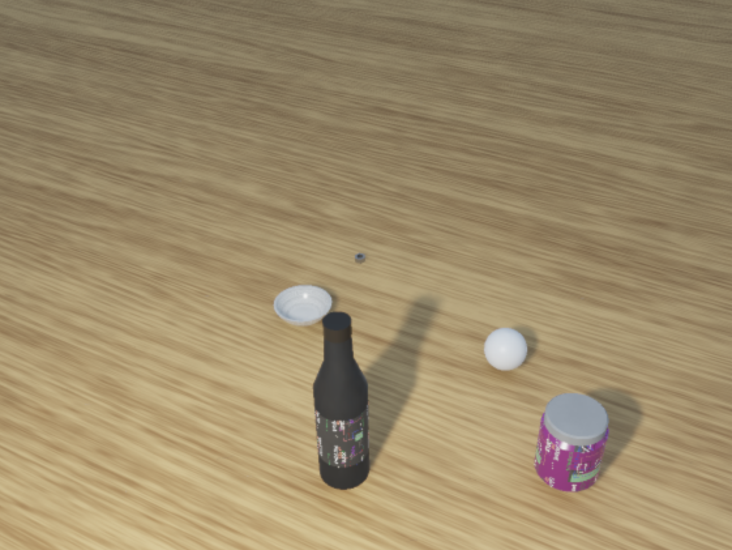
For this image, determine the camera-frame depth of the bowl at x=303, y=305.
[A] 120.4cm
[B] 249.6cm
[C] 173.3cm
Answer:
A
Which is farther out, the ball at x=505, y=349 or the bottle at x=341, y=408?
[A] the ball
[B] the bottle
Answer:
A
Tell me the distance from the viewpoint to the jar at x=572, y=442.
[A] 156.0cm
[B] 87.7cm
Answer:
B
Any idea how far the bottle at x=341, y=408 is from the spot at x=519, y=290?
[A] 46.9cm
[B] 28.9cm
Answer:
A
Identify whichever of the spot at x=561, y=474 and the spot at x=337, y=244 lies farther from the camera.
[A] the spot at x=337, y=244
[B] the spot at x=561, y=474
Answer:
A
